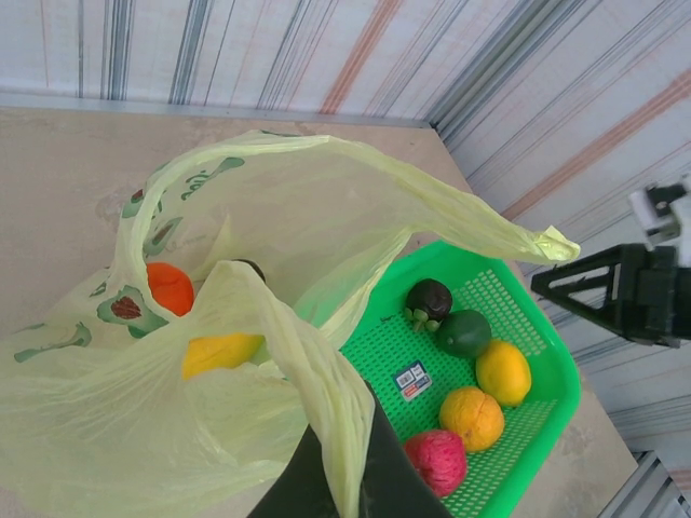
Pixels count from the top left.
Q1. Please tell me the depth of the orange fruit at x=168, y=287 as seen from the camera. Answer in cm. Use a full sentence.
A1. The distance between the lens and the orange fruit at x=168, y=287 is 37.8 cm.

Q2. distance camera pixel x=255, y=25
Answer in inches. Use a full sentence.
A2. The distance between the lens and pixel x=255, y=25 is 21.7 in.

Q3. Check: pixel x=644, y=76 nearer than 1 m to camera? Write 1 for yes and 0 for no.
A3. 1

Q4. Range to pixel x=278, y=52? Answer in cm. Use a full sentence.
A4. Pixel x=278, y=52 sits 60.5 cm from the camera.

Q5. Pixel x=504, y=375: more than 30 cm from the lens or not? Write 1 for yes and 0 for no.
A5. 1

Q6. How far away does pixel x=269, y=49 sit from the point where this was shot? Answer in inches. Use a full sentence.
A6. Relative to the camera, pixel x=269, y=49 sits at a depth of 23.4 in.

